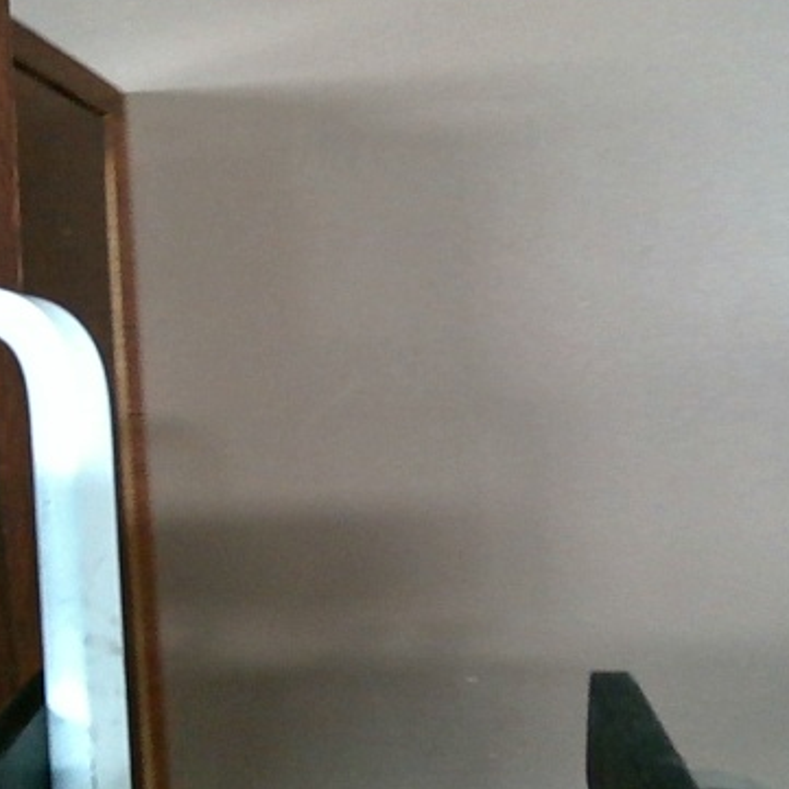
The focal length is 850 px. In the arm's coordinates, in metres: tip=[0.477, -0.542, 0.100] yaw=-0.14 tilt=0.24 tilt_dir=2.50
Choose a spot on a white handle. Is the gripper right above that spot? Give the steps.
White handle: pixel (66, 385)
Spot straight below the gripper: (431, 599)
Gap right in the picture ≈ -0.028 m
Gap up in the picture ≈ 0.063 m
Picture right, in the arm's axes = (cos(yaw), sin(yaw)) = (cos(-0.14), sin(-0.14)) = (0.990, -0.140)
Picture up, in the arm's axes = (-sin(yaw), cos(yaw)) = (0.140, 0.990)
Move = gap right · picture right + gap up · picture up = -0.028 · (0.990, -0.140) + 0.063 · (0.140, 0.990) = (-0.019, 0.066) m
Goal = tip + move = (0.477, -0.542) + (-0.019, 0.066) = (0.458, -0.476) m
Distance to move = √((-0.019)² + 0.066²) = 0.069 m
Lined up (within 0.02 m)? 0.069 ≥ 0.02, so no
